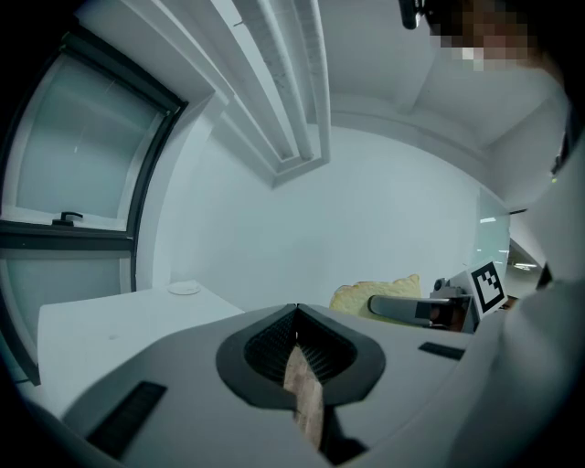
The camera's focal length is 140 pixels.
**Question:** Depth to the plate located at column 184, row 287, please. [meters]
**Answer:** about 0.585 meters

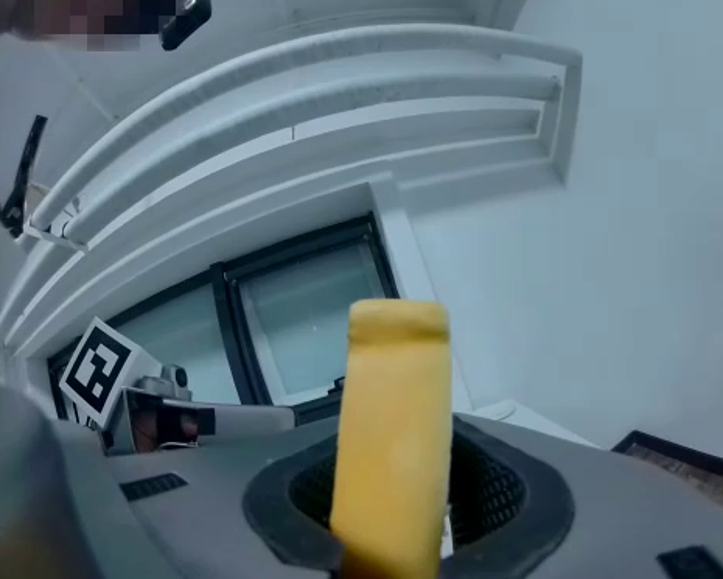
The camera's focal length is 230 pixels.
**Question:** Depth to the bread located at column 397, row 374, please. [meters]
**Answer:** about 0.072 meters

